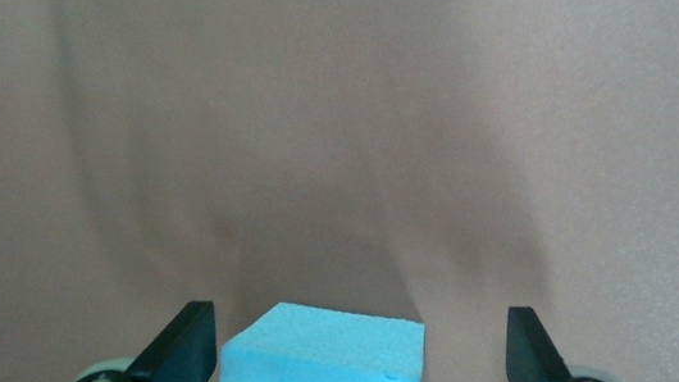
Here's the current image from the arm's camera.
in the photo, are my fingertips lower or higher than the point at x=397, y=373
higher
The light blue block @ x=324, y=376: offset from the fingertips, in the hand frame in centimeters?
0.9 left, 0.1 down, 2.5 back
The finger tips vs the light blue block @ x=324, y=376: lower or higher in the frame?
higher
